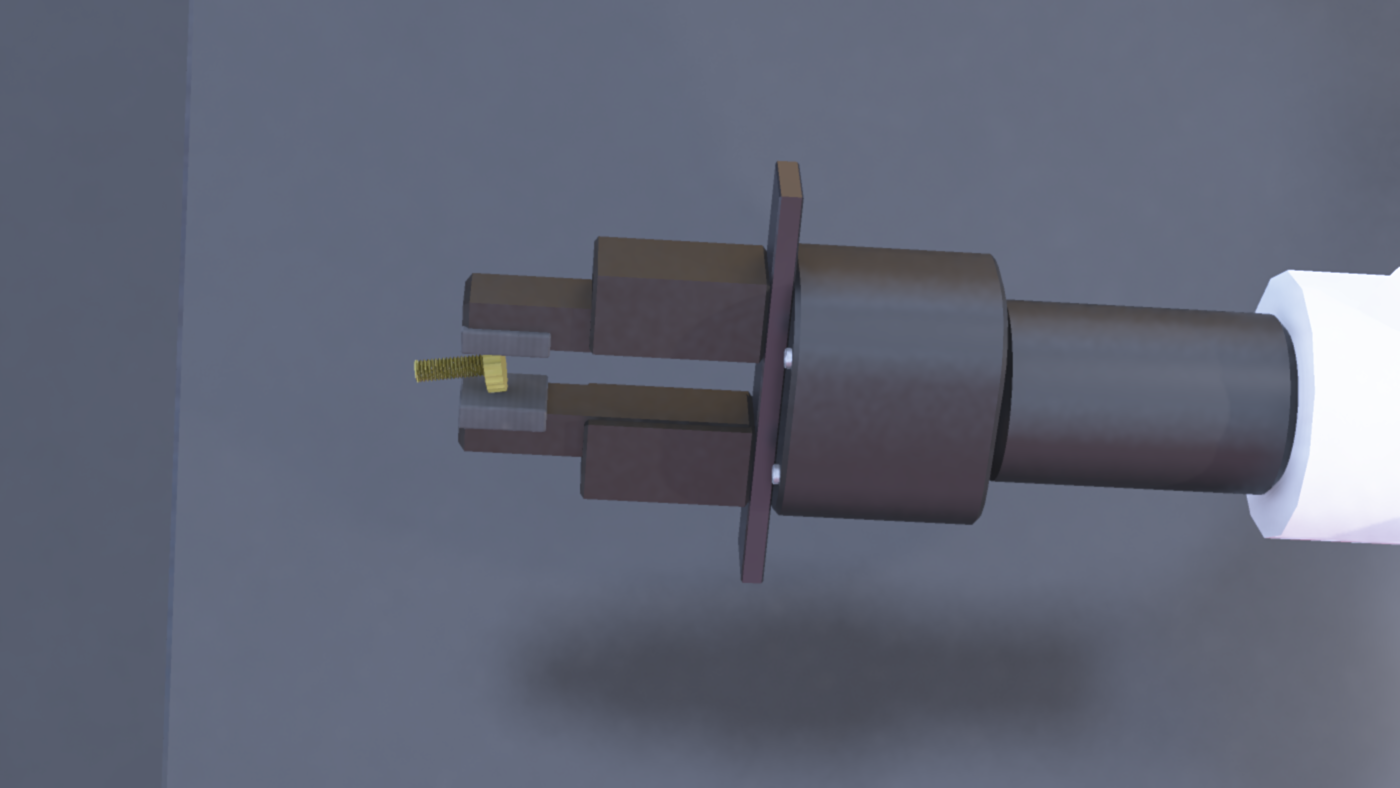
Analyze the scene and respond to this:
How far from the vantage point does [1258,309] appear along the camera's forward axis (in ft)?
2.363

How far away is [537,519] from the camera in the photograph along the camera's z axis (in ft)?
2.791

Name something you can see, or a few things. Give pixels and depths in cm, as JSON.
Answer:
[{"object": "bolt", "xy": [465, 369], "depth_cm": 68.5}]

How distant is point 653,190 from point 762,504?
0.707ft

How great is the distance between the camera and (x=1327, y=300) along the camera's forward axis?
0.677 m

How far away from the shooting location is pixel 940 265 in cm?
67.7

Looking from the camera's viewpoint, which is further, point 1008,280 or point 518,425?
point 1008,280

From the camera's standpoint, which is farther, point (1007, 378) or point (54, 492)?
point (54, 492)

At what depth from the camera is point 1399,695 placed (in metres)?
0.836

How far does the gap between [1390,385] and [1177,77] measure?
0.855ft

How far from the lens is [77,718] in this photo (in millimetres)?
1597

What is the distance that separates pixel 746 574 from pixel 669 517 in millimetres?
145

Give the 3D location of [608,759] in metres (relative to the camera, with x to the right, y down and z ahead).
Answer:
(-0.028, 0.112, 0.826)

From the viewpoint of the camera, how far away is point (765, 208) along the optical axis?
887mm

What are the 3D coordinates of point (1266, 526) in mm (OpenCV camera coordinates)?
(148, 35, 701)

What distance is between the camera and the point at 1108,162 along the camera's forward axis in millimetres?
894

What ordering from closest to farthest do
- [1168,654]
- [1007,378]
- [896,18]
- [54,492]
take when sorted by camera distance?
[1007,378] < [1168,654] < [896,18] < [54,492]

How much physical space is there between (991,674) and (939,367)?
201 millimetres
